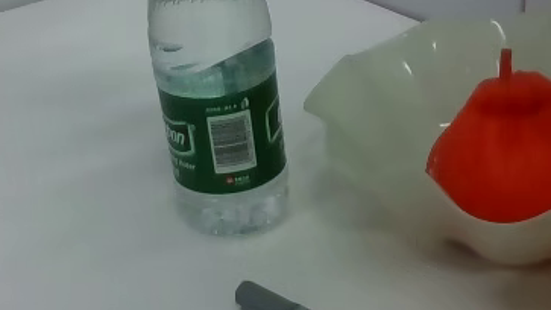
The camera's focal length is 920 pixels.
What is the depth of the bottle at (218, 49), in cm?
43.7
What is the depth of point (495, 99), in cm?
41.9
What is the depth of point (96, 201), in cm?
52.2
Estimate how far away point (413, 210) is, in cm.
42.0
